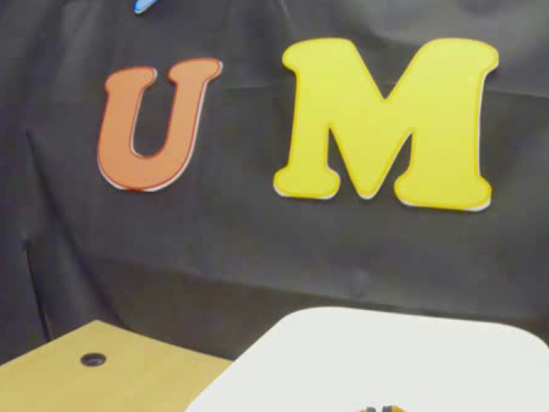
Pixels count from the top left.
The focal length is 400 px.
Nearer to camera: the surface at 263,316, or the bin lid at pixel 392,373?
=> bin lid at pixel 392,373
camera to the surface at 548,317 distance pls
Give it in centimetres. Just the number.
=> 46.4
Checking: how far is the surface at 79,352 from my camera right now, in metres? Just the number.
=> 0.714
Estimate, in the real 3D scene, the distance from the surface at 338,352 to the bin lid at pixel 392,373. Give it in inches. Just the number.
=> 1.7
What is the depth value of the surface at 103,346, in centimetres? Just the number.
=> 75.3
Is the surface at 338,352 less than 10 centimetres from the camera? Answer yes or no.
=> No
